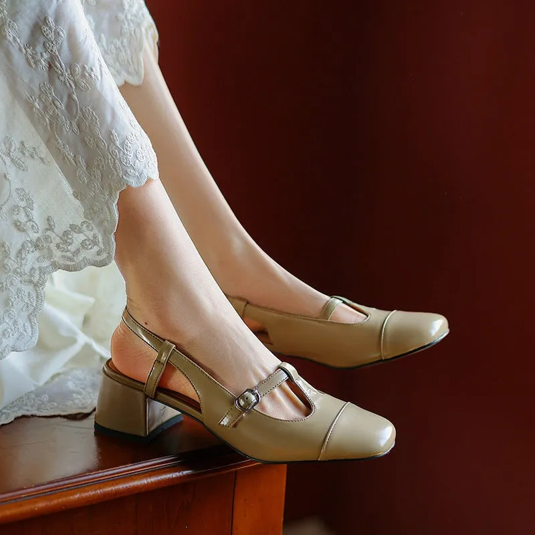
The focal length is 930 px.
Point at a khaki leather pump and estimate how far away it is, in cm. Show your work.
Position in the image: (239, 412)
Edge pixels: (101, 386), (392, 442)
Span in the image = sqrt((392 - 101)**2 + (442 - 386)**2) = 296 px
True span ~ 22.4 cm
Distance = focal length * true span / span in the image = 930 * 22.4 / 296 = 70.4 cm
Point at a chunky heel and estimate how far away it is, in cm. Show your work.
Position in the image: (131, 412)
Edge pixels: (97, 401), (178, 421)
Span in the image = sqrt((178 - 97)**2 + (421 - 401)**2) = 83 px
True span ~ 6.7 cm
Distance = focal length * true span / span in the image = 930 * 6.7 / 83 = 75.1 cm
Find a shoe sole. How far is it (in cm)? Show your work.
Position in the image: (180, 418)
Edge pixels: (94, 424), (383, 456)
Span in the image = sqrt((383 - 94)**2 + (456 - 424)**2) = 291 px
True span ~ 23.5 cm
Distance = focal length * true span / span in the image = 930 * 23.5 / 291 = 75.1 cm
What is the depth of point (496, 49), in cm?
98.0
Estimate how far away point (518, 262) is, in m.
0.95
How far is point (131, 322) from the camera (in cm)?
73.6
